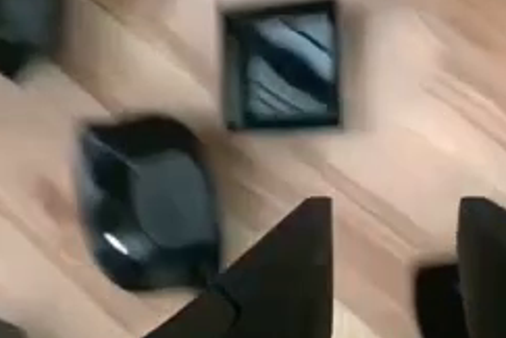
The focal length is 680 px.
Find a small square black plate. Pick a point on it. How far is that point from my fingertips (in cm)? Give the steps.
Where the fingertips would meet: at (405, 221), depth ≈ 10.9 cm
Small square black plate: at (282, 36), depth ≈ 32.1 cm
Ahead = object depth - fingertip depth = 32.1 - 10.9 = 21.2 cm
Right of the fingertips ≈ -3.8 cm
Down from the fingertips ≈ -5.1 cm
Distance = √(ahead² + right² + down²) = √(21.2² + (-3.8)² + (-5.1)²) = 22.1 cm
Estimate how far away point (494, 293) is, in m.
0.086
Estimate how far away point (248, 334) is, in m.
0.063
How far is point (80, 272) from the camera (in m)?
0.378
